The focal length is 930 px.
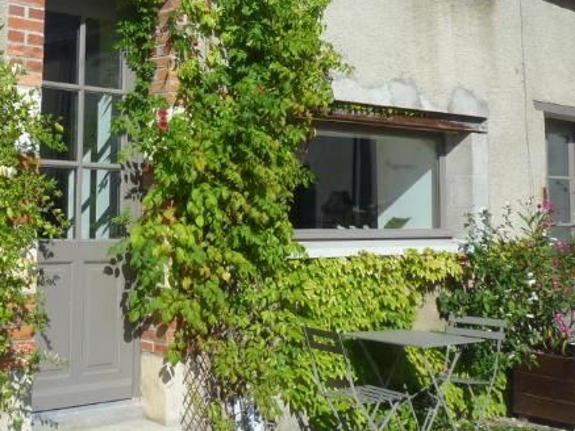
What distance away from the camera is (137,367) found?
17.7 feet

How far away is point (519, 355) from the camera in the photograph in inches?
287

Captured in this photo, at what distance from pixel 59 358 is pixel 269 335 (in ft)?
4.30

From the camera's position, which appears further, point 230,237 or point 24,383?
point 230,237

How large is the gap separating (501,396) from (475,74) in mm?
2434

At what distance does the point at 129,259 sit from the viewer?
5243mm

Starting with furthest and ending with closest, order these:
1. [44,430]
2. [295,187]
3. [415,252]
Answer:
[415,252] > [295,187] > [44,430]

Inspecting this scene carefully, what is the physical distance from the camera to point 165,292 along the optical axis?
16.9ft

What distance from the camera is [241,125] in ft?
17.2

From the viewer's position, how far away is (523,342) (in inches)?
289

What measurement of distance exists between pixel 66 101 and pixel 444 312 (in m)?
3.35

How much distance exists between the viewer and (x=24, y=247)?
4068 millimetres

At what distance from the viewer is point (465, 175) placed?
24.5ft

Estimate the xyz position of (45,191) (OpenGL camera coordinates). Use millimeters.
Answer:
(-1143, 107, -4345)

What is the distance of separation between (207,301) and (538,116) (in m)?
4.16

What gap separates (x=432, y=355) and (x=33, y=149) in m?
3.66

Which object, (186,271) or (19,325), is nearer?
(19,325)

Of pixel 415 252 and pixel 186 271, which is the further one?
pixel 415 252

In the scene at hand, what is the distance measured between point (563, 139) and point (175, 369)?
513 cm

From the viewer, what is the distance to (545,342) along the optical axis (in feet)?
24.3

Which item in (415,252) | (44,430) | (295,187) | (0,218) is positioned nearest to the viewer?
(0,218)

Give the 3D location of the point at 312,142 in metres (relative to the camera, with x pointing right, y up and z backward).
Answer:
(0.16, 0.50, -6.46)

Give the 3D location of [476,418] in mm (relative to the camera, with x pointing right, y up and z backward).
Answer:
(1254, -1357, -6859)
